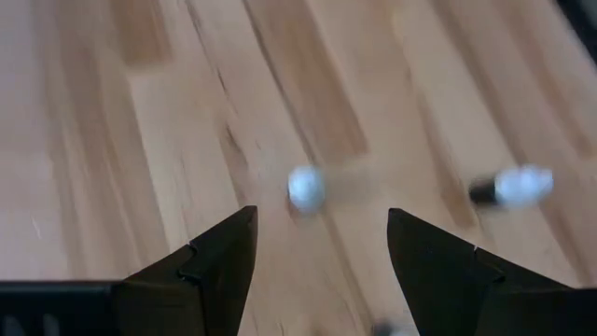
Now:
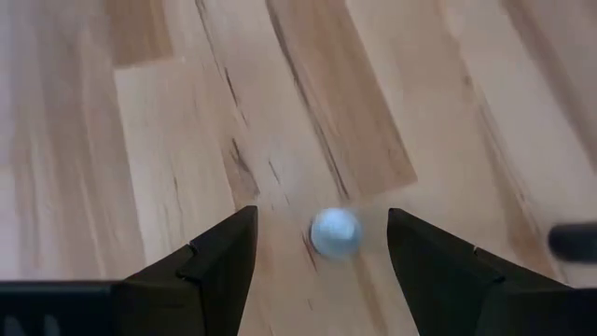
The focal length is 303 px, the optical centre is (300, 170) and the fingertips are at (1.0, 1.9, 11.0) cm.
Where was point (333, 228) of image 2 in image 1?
[306, 189]
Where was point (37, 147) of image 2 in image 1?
[69, 142]
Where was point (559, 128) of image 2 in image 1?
[478, 110]
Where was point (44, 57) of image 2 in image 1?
[66, 62]
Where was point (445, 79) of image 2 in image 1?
[392, 73]
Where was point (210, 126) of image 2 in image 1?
[208, 118]
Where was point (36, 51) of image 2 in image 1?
[60, 57]
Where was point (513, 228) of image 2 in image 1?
[444, 186]
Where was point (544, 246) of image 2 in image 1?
[467, 200]
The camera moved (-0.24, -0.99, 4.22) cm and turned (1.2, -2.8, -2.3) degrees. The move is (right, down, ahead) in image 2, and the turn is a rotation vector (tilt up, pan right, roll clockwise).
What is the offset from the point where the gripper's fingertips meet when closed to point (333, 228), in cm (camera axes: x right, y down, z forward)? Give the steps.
Match in image 1: (306, 189)
Lens distortion: small
Without the rotation = (306, 189) rotated by (-1.2, 2.8, 2.3) degrees = (320, 196)
Parallax in y = 196 - 228 = -32 px
Pixels from centre = 196 - 170 = 26 px
Depth = (focal length * move down - pixels from centre * move ahead) / parallax = (303 * (-0.99) - 26 * 4.22) / (-32) = (-299.97 - 109.72) / (-32) = -409.69 / (-32) = 12.8 cm
Right of the camera = (x - centre x) * depth / focal length = (333 - 300) * 12.8 / 303 = 1.4 cm
Down from the camera = (y - centre y) * depth / focal length = (228 - 170) * 12.8 / 303 = 2.5 cm
Offset = (right, down, depth) - fingertips = (1.4, 2.5, 12.8) - (1.0, 1.9, 11.0) = (0.4, 0.6, 1.8) cm
Would the fingertips close on that exact spot? no
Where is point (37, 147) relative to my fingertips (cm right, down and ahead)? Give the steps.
Match in image 1: (69, 142)
Lens distortion: small
Without the rotation = (69, 142) rotated by (-1.2, 2.8, 2.3) degrees = (93, 141)
Parallax in x = 93 - 37 = 56 px
Pixels from centre = 93 - 300 = -207 px
Depth = (focal length * move right - pixels from centre * move ahead) / parallax = (303 * (-0.24) - (-207) * 4.22) / 56 = (-72.72 - (-873.54)) / 56 = 800.82 / 56 = 14.3 cm
Right of the camera ≈ -12.6 cm
Down from the camera ≈ -1.1 cm
Offset = (right, down, depth) - fingertips = (-12.6, -1.1, 14.3) - (1.0, 1.9, 11.0) = (-13.6, -3.0, 3.3) cm
Would the fingertips close on that exact spot? no
